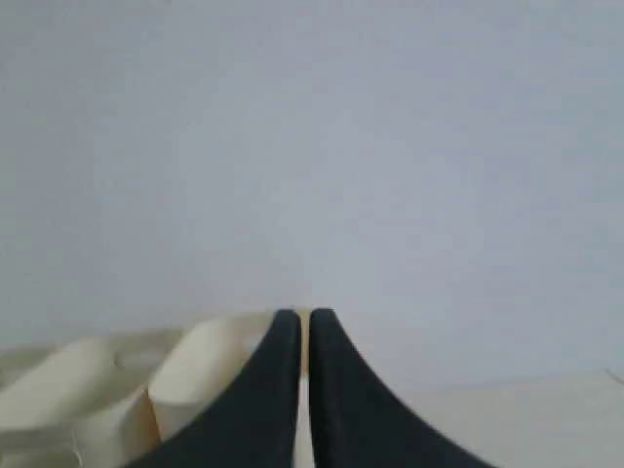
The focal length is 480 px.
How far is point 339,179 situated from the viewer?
64.8cm

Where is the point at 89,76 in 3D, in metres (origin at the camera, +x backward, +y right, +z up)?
(-0.629, -0.287, 0.178)

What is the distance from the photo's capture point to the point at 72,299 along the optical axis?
27.30 inches

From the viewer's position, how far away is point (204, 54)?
0.62 metres

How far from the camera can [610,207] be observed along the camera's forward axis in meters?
0.64

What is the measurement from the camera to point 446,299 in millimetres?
668

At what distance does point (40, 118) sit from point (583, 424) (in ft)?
2.55

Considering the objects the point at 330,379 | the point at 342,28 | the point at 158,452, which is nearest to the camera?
the point at 158,452

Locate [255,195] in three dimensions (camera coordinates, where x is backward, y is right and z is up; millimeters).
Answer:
(-657, -75, 25)

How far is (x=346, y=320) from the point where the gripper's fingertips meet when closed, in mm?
574

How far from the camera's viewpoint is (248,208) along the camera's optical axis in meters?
0.66

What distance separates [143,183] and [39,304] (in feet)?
0.78

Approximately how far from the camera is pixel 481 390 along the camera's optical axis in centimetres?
68.5

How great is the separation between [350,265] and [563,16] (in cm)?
41.5

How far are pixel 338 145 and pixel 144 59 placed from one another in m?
0.27

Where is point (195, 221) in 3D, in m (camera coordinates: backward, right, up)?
(-0.667, -0.160, -0.011)

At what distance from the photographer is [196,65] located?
623mm

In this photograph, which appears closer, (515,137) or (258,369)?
(258,369)

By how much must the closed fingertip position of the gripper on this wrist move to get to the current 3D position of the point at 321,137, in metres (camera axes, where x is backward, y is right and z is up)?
(-0.520, 0.015, 0.133)

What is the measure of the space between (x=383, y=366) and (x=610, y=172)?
0.40 metres

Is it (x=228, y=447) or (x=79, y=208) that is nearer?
(x=228, y=447)

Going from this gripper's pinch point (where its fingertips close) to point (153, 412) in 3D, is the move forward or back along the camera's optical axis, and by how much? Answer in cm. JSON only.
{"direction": "forward", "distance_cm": 39.2}

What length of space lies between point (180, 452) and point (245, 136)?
1.971 ft

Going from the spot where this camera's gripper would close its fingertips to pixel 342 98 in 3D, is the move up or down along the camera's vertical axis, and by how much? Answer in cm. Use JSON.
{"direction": "up", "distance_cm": 18.2}

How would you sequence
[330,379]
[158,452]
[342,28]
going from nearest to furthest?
[158,452] → [330,379] → [342,28]

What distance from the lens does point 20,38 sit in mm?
618

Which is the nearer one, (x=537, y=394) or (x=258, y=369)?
(x=258, y=369)
